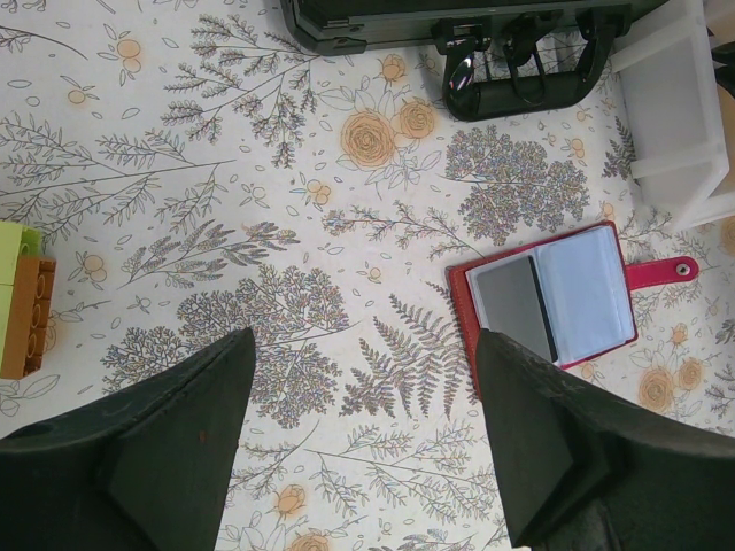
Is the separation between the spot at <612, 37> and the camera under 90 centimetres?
yes

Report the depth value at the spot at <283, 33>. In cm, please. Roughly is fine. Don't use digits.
thirty-three centimetres

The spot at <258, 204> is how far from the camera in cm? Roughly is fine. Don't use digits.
thirty-two centimetres

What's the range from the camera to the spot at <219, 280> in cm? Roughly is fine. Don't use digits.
thirty-one centimetres

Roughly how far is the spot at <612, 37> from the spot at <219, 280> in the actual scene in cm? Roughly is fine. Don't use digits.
thirty-three centimetres

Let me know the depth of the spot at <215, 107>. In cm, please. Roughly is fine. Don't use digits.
thirty-one centimetres

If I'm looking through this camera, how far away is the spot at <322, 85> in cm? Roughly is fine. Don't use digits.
thirty-four centimetres

